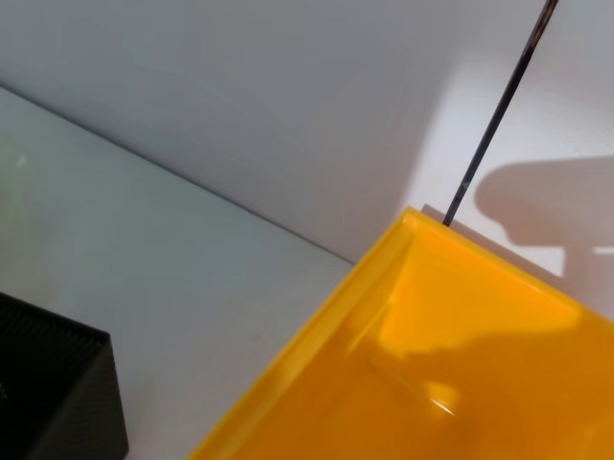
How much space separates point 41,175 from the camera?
0.425 m

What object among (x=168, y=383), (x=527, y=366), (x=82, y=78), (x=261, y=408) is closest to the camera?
(x=261, y=408)

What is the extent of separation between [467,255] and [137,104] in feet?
0.892

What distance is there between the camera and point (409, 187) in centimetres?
35.0

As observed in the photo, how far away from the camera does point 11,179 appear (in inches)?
16.34

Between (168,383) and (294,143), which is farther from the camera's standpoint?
(294,143)

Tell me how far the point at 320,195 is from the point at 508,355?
15.8 centimetres

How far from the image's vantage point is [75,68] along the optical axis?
437 mm

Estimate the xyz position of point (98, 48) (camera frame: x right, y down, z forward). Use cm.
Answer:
(-15.1, -12.8, 41.0)

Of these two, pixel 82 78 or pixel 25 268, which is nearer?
pixel 25 268

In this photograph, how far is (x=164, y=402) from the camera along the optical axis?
1.065 ft

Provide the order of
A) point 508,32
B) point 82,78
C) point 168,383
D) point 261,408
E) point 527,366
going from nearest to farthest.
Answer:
point 261,408
point 508,32
point 527,366
point 168,383
point 82,78

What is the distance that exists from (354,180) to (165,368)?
0.528 ft

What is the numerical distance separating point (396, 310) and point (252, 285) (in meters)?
0.106

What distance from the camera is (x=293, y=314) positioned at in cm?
37.9

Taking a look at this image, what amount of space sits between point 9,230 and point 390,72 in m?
0.267

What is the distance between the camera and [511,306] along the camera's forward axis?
0.282 metres

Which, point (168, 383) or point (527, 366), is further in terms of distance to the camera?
point (168, 383)

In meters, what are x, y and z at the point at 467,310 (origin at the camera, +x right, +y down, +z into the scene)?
(0.079, 0.041, 0.300)

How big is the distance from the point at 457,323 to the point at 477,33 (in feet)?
0.480

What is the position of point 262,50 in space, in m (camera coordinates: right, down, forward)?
(-0.030, -0.106, 0.340)

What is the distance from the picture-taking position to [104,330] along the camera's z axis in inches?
13.80

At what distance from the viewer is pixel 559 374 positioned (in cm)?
28.7
